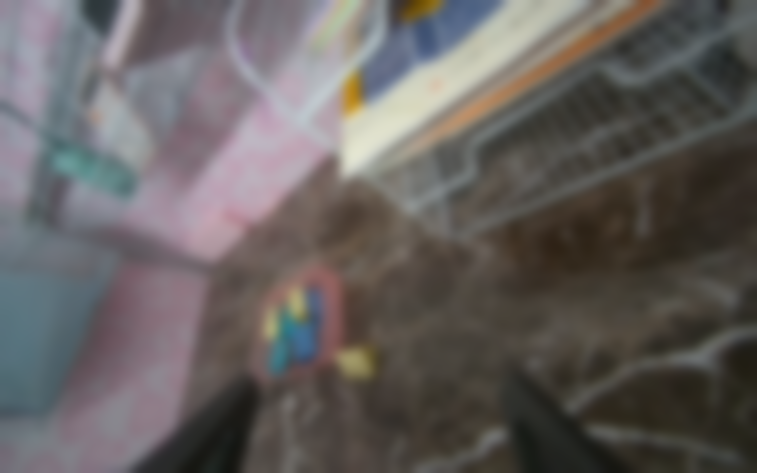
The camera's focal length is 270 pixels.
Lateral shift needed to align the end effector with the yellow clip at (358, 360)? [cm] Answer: Left 2.1 cm.
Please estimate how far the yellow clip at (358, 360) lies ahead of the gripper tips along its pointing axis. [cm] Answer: 15.6 cm.
